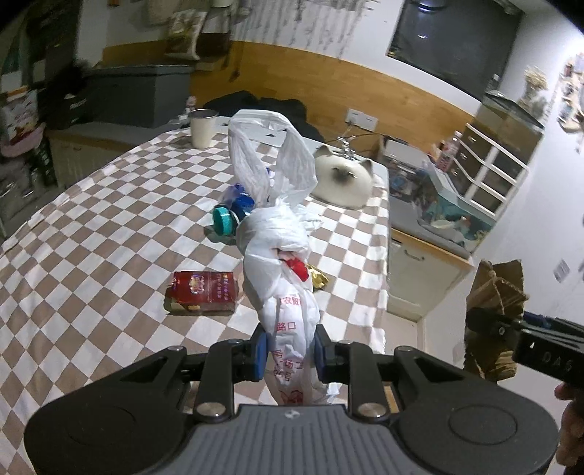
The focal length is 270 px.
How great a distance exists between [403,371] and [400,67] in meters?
1.59

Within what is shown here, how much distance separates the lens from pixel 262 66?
1.27m

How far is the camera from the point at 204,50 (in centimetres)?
118.9

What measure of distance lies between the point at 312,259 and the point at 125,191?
42.6cm

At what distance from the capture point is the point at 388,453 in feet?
0.14

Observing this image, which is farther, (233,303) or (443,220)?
(443,220)

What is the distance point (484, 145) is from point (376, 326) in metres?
0.95

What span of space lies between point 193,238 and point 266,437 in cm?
43.2

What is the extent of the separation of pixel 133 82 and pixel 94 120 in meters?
0.49

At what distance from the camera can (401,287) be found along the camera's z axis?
1289 millimetres

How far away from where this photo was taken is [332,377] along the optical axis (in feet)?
0.33

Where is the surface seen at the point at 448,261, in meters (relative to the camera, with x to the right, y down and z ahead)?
(0.720, -0.022, 1.094)

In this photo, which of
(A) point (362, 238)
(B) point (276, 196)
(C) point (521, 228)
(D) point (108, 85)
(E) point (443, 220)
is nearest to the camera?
(B) point (276, 196)

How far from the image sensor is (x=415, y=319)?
140.9 centimetres

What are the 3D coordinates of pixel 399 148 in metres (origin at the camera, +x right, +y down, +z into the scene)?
(0.543, -0.589, 1.201)

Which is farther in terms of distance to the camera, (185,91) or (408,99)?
(185,91)

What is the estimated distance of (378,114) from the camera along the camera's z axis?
4.241ft

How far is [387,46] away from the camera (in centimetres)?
102.9

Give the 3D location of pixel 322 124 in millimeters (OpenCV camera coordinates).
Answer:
(181, -823, 1422)

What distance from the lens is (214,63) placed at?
129.0 centimetres

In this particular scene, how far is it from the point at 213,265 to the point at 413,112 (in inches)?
55.83

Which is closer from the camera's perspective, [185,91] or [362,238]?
[362,238]

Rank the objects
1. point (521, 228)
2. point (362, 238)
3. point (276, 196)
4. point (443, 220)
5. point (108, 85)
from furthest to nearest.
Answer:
1. point (108, 85)
2. point (443, 220)
3. point (521, 228)
4. point (362, 238)
5. point (276, 196)
